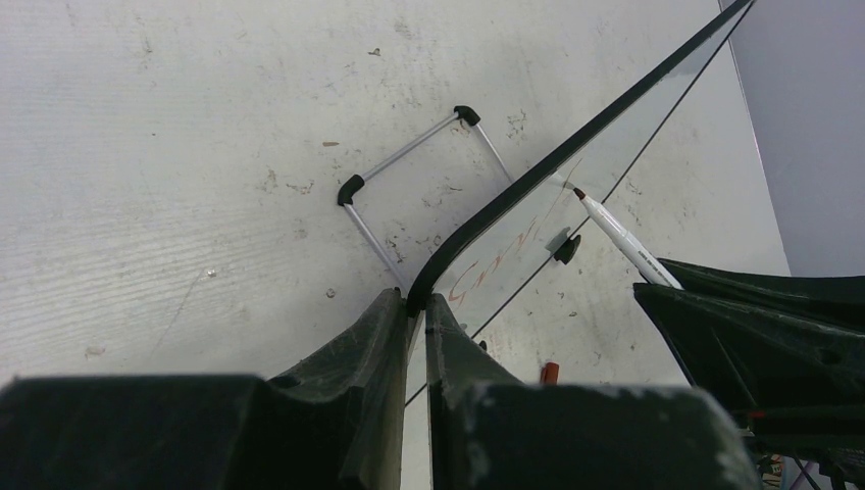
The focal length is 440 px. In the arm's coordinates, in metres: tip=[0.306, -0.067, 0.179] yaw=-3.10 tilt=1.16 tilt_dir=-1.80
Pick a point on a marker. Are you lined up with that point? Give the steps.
Marker: at (650, 267)
Going straight down, the gripper lands at: (289, 317)
Error right in the image ≈ 0.143 m
Error up in the image ≈ 0.025 m
Image right, in the arm's axes = (cos(yaw), sin(yaw)) = (cos(-3.10), sin(-3.10)) = (-0.999, -0.042)
Image up, in the arm's axes = (-sin(yaw), cos(yaw)) = (0.042, -0.999)
Move = error right * image right + error up * image up = 0.143 * (-0.999, -0.042) + 0.025 * (0.042, -0.999) = (-0.142, -0.031) m
New position = tip + move = (0.306, -0.067) + (-0.142, -0.031) = (0.164, -0.098) m
Distance to move = sqrt((-0.142)^2 + (-0.031)^2) = 0.145 m
Lined up (within 0.02 m)? 0.145 >= 0.02, so no
